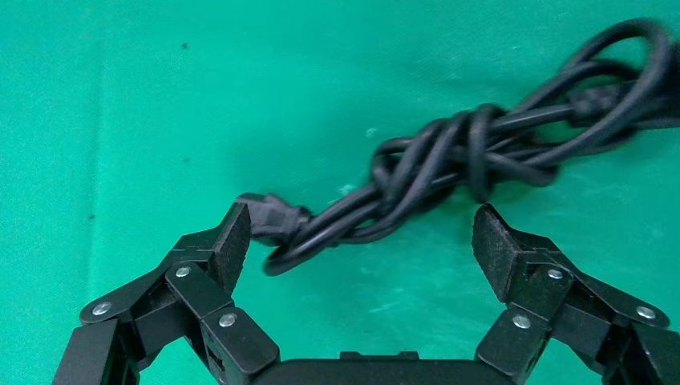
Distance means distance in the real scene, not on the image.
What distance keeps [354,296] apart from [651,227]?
0.458ft

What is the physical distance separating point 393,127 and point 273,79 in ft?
0.204

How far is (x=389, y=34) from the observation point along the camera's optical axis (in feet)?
0.511

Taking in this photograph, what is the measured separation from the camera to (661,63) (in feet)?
0.363

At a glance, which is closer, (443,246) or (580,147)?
(580,147)

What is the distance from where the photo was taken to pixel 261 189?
17.9 cm

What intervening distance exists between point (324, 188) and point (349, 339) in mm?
85

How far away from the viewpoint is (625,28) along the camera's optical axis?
0.405ft

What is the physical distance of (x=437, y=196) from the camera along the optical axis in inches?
5.91

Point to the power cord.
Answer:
(480, 147)

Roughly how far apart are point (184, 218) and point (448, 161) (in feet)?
0.457

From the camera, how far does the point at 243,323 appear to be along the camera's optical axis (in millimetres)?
87

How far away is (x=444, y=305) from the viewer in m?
0.178

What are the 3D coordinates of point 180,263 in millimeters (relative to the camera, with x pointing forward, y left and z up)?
(111, 51, -21)

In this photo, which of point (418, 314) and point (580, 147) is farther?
point (418, 314)

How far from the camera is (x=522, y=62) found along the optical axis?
0.491 feet

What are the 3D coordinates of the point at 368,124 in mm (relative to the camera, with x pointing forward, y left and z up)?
(164, -13, 34)
